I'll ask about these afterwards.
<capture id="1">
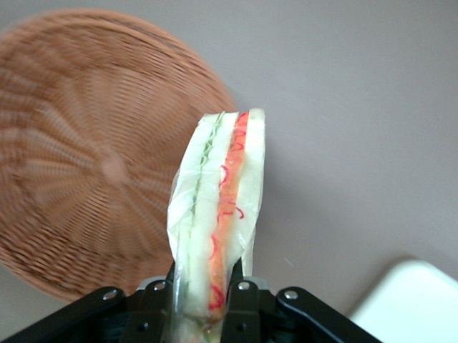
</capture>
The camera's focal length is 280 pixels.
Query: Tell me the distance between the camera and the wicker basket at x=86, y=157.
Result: Somewhere near 30.4 centimeters.
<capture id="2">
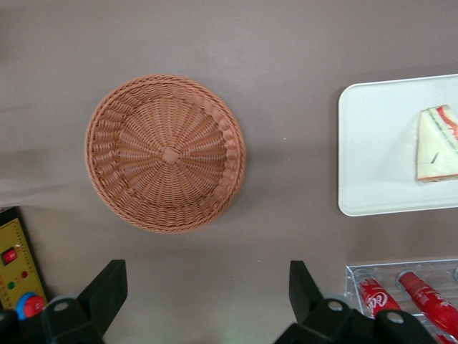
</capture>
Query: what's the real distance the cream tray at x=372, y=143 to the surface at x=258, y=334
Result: Looks like 51.2 centimeters.
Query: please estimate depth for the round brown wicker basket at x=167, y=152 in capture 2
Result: Roughly 54.0 centimeters.
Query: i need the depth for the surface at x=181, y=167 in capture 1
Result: The depth is 15.6 centimeters.
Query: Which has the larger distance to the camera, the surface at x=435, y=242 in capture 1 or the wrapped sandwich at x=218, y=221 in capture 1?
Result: The surface at x=435, y=242 in capture 1 is deeper.
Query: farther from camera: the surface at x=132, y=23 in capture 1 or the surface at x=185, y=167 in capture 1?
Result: Probably the surface at x=132, y=23 in capture 1.
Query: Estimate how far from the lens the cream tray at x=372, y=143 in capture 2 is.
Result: Roughly 54.8 centimeters.
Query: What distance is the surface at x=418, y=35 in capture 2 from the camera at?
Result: Roughly 50.0 centimeters from the viewpoint.
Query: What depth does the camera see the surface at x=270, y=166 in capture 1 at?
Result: The depth is 31.1 centimeters.
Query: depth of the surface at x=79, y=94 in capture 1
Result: Approximately 29.3 centimeters.
